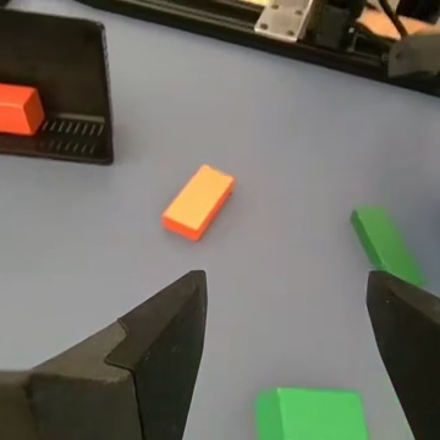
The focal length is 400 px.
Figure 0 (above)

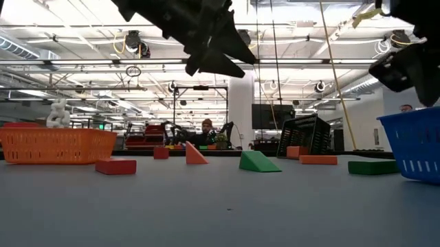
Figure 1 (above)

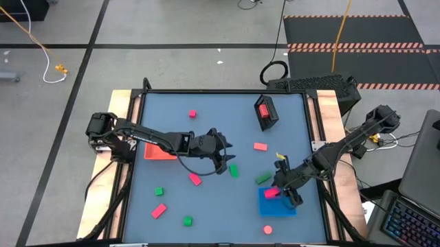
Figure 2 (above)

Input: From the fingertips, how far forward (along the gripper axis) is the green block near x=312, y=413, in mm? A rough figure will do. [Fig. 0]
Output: 77 millimetres.
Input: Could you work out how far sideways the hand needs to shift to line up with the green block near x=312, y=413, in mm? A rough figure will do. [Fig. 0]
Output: 24 millimetres right.
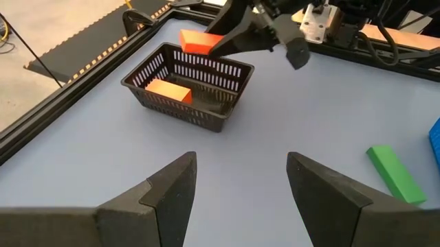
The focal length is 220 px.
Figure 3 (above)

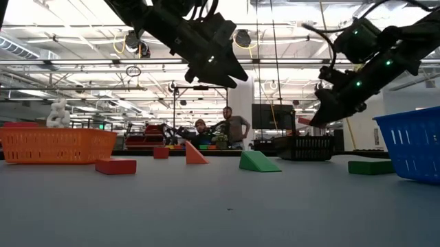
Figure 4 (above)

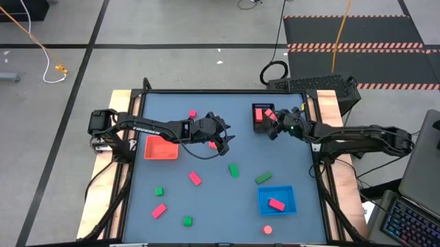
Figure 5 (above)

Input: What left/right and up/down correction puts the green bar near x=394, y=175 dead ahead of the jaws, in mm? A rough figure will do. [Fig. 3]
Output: 197 millimetres right, 92 millimetres down.
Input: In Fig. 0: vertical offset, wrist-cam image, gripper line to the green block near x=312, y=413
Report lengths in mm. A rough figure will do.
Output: 123 millimetres down.
